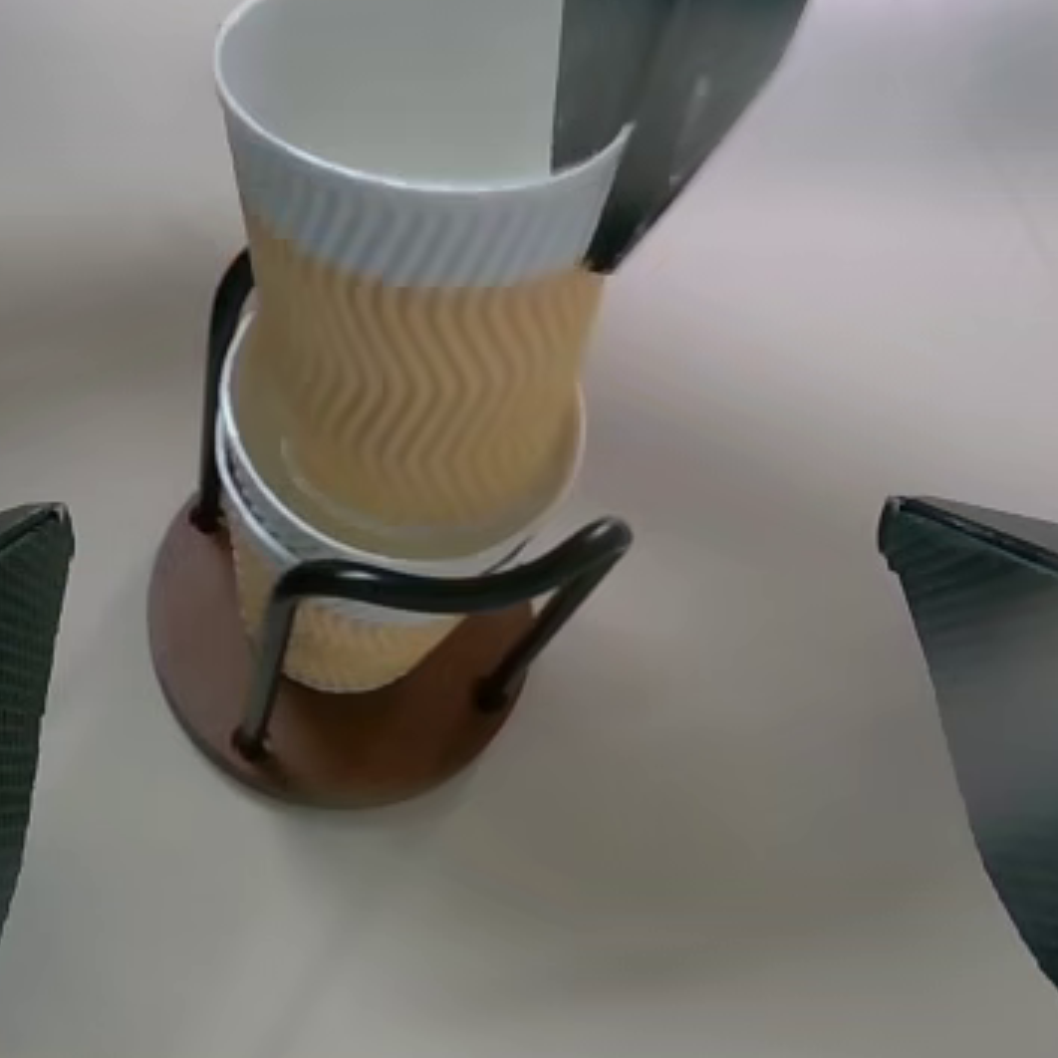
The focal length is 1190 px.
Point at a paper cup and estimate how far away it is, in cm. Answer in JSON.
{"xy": [387, 85], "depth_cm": 20.3}
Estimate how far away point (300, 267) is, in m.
0.173
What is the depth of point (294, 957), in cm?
27.9
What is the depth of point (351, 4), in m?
0.194
